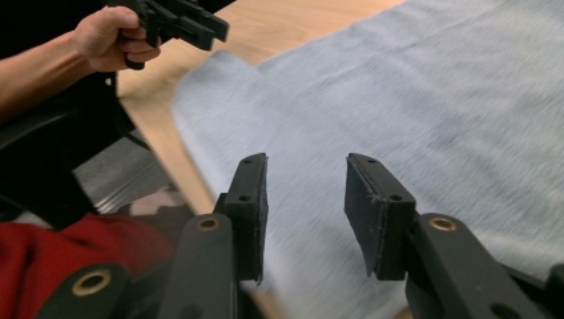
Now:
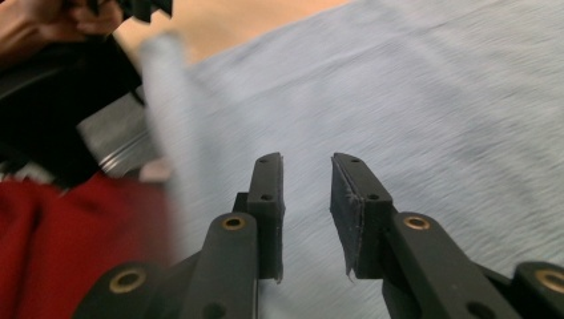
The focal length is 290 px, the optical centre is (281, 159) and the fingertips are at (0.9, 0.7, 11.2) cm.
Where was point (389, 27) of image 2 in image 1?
[370, 48]
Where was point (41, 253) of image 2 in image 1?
[34, 287]
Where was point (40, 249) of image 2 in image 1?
[33, 284]
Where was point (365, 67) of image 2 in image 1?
[350, 83]
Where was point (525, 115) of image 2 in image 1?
[485, 110]
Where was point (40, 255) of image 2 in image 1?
[33, 290]
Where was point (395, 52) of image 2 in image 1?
[377, 68]
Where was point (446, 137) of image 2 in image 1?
[422, 132]
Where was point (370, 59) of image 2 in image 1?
[355, 75]
